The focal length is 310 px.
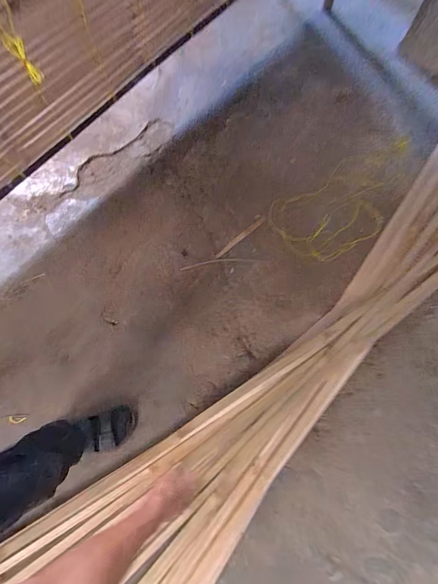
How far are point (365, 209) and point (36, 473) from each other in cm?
110.4

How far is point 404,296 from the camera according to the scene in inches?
34.45

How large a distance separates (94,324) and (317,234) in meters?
0.759

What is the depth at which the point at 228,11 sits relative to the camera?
1.075 meters

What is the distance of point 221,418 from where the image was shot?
81.2 cm

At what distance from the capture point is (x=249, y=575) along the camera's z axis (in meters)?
0.768

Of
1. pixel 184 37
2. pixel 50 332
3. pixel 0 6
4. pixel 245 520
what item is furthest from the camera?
pixel 184 37

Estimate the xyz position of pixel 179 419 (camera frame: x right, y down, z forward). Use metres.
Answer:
(-0.107, 0.343, 0.831)

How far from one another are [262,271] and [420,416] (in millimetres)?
597

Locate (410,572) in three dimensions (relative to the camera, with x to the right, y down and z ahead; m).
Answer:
(0.452, 0.662, 0.727)

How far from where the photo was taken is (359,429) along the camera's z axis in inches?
32.81

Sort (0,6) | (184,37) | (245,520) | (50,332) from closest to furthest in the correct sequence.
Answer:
(0,6), (245,520), (50,332), (184,37)

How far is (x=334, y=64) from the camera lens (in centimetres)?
124.2

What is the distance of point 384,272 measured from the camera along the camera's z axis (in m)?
0.929

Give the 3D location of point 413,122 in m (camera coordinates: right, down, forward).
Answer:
(0.718, -0.625, 1.134)

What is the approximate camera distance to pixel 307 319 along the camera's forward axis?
0.911 meters

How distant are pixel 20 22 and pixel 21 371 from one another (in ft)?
2.774

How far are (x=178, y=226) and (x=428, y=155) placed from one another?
2.989 ft

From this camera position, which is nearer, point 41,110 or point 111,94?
point 41,110

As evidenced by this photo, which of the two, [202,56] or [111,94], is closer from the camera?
[111,94]

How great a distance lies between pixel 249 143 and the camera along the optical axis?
1137mm

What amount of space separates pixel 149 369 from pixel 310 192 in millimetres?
777
